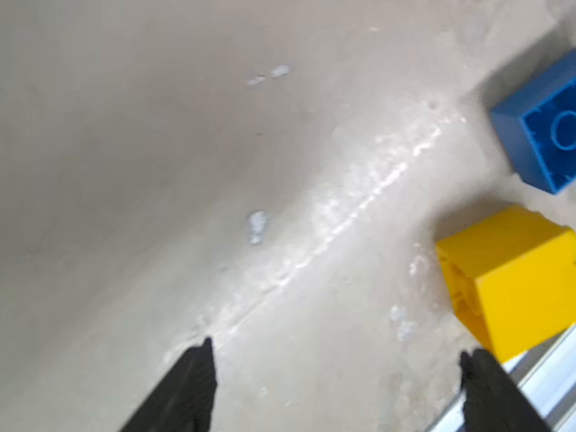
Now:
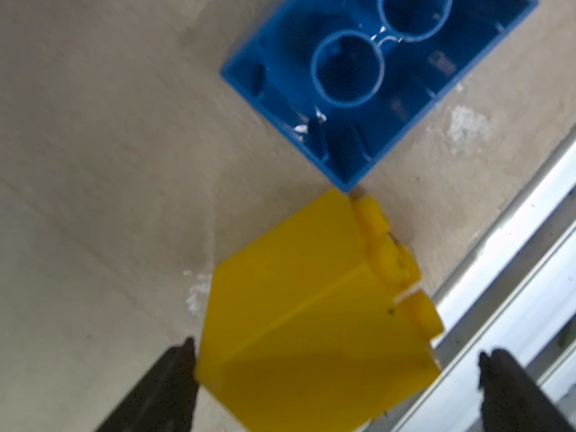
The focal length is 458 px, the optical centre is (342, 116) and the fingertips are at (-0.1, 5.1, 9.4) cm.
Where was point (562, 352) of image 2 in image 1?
out of view
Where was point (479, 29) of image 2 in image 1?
out of view
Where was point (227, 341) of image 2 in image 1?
[481, 268]
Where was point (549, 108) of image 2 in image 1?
out of view
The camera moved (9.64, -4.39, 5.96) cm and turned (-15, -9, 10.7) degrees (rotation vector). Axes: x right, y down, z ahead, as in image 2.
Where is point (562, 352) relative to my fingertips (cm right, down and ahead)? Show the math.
Same point in image 1: out of view, so can't triangulate
Depth ≈ 13.3 cm
Right of the camera ≈ 6.4 cm
Down from the camera ≈ 6.4 cm
Offset = (right, down, depth) - fingertips = (6.4, 6.4, 13.3) - (-0.1, 5.1, 9.4) = (6.5, 1.3, 3.9) cm
Between the fingers? no
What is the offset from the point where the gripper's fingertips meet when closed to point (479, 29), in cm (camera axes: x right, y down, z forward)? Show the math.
Same point in image 1: out of view, so can't triangulate
Depth ≈ 8.5 cm
Right of the camera = (x - centre x) · depth / focal length = (479 - 342) · 8.5 / 458 = 2.5 cm
Down from the camera = (y - centre y) · depth / focal length = (29 - 116) · 8.5 / 458 = -1.6 cm
Offset = (right, down, depth) - fingertips = (2.5, -1.6, 8.5) - (-0.1, 5.1, 9.4) = (2.6, -6.7, -0.9) cm
Between the fingers? no
